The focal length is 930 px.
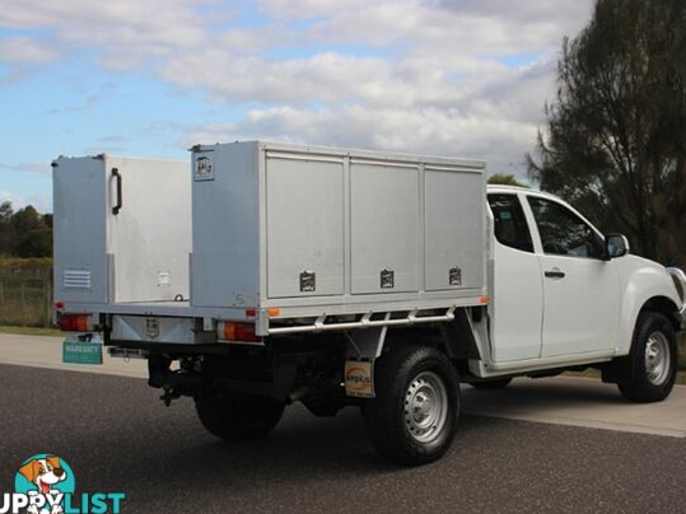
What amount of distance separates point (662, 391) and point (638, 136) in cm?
2292

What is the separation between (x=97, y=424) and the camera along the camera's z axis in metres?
9.26

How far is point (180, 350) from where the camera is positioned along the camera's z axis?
691cm

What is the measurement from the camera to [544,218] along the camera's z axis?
8.91 metres

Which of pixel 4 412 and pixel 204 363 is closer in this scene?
pixel 204 363

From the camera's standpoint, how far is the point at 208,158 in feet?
21.4

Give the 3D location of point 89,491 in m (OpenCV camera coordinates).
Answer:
(-1.81, 1.68, 6.68)

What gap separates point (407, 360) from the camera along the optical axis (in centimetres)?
707

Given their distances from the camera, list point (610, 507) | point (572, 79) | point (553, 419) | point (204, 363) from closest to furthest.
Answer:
point (610, 507) → point (204, 363) → point (553, 419) → point (572, 79)

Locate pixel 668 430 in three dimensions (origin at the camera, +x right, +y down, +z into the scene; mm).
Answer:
(2963, 1580, 8361)

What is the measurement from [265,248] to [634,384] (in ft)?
16.9

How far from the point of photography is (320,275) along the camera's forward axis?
654 cm

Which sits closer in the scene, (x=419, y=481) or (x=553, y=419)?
(x=419, y=481)

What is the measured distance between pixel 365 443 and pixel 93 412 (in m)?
3.33

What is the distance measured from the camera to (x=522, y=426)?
345 inches

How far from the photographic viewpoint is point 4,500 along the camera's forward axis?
254 inches

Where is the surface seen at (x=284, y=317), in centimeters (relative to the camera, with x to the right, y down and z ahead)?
(-39, 41, 626)

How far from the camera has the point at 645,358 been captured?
31.8ft

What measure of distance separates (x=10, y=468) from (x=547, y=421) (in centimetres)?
489

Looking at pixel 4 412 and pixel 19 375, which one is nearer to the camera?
pixel 4 412

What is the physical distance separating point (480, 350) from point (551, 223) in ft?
5.89

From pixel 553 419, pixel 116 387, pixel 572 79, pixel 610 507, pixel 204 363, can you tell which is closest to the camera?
pixel 610 507

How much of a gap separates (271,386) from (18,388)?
6.23m
